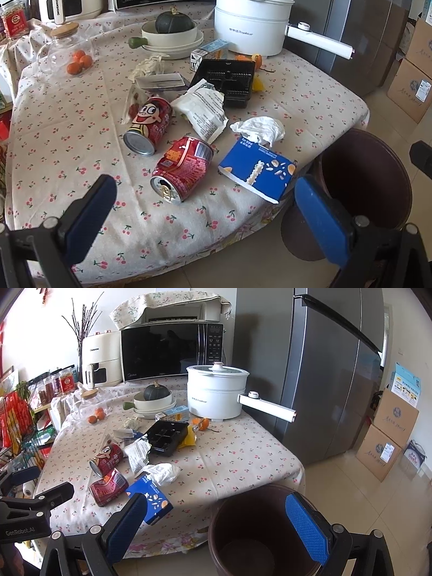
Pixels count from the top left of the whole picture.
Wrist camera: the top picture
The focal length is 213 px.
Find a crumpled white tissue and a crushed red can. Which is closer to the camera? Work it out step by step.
Crumpled white tissue: at (259, 129), depth: about 29.7 cm
Crushed red can: at (183, 170), depth: about 26.1 cm
Compare the depths: 26.1 < 29.7
Closer: crushed red can
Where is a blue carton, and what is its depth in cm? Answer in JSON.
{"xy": [257, 172], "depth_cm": 26.0}
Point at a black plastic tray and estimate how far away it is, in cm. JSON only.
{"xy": [226, 80], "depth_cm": 39.4}
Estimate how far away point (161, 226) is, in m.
0.228
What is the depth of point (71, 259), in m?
0.055
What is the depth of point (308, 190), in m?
0.092
